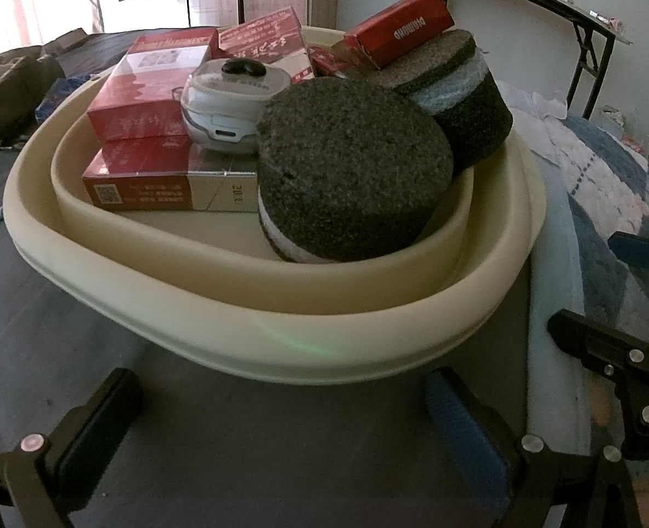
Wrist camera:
(1) How far does the spot at pixel (x=512, y=41) lie from the point of view of this shot?
Solution: About 1.53 m
(2) What's the z-distance of the spot at pixel (x=547, y=307) from the camera?
Solution: About 0.15 m
(3) Pick the nearer of the spot at pixel (x=503, y=381) and the spot at pixel (x=545, y=176).
Solution: The spot at pixel (x=503, y=381)
(4) What's the range from the camera to the spot at pixel (x=228, y=516)?
Solution: About 0.08 m
